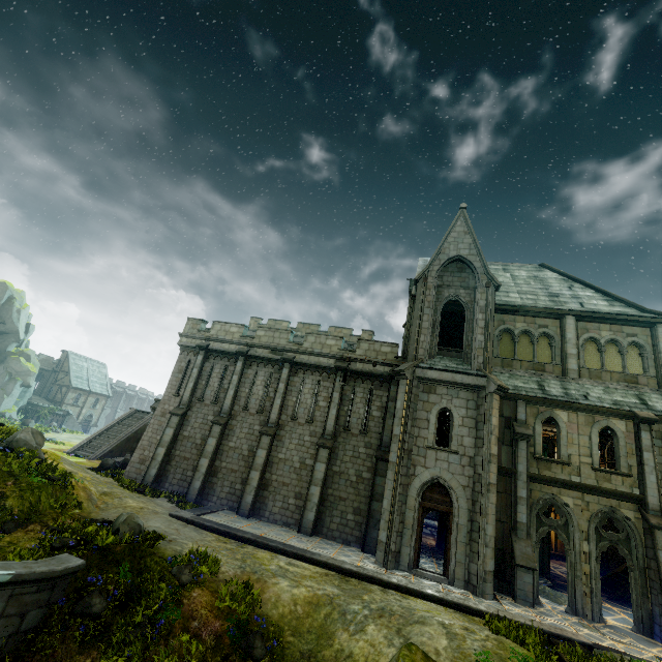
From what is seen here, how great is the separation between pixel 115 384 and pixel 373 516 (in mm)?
79167

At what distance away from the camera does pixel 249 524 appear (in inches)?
627

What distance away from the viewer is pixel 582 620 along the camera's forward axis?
12.7 metres

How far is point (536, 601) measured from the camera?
44.0ft

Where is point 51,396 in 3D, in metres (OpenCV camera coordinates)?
(-48.95, 11.49, 57.91)

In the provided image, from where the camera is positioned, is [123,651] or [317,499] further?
[317,499]

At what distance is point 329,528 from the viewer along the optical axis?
54.8ft

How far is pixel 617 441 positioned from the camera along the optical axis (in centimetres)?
1494

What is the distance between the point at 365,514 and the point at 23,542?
1316 centimetres

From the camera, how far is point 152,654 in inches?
312

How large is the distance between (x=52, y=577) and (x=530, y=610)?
15539 mm

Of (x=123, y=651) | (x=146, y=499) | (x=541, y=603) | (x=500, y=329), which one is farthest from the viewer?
(x=500, y=329)

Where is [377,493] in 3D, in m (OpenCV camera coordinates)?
(2.29, 8.12, 16.50)

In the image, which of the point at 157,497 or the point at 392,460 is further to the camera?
the point at 157,497

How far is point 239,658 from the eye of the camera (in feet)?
27.0

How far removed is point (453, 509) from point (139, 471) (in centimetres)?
1776

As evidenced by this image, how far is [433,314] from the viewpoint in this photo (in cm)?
1836

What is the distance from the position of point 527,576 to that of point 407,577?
478 centimetres

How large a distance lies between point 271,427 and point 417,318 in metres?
10.4

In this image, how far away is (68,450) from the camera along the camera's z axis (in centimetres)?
2941

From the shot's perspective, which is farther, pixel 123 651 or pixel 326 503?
pixel 326 503

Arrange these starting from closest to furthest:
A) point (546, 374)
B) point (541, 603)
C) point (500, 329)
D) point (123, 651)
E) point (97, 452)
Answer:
point (123, 651)
point (541, 603)
point (546, 374)
point (500, 329)
point (97, 452)

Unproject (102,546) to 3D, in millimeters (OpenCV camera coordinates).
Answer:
(-6815, 6444, 9891)
